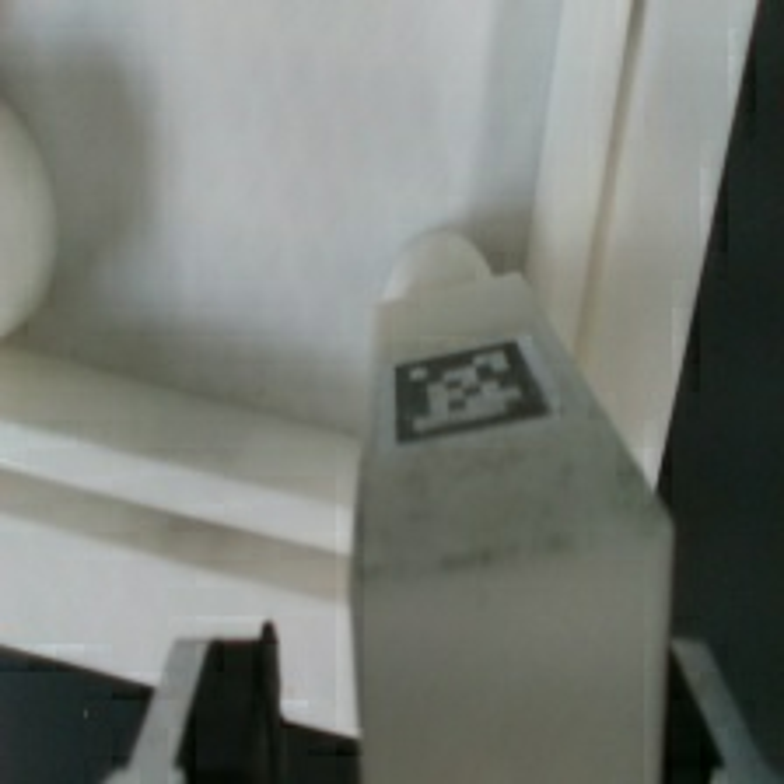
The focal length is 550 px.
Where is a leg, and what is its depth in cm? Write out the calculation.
Position in the image: (491, 491)
Opposite edges: (358, 507), (659, 507)
Span in pixels = 659 - 358 = 301 px
Real span ≈ 3.2 cm
Distance = focal length * real span / span in pixels = 550 * 3.2 / 301 = 5.8 cm
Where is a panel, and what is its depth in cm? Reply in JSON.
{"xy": [246, 211], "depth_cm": 14.1}
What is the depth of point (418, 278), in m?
0.136
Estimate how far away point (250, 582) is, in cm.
13.2
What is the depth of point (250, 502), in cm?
12.8
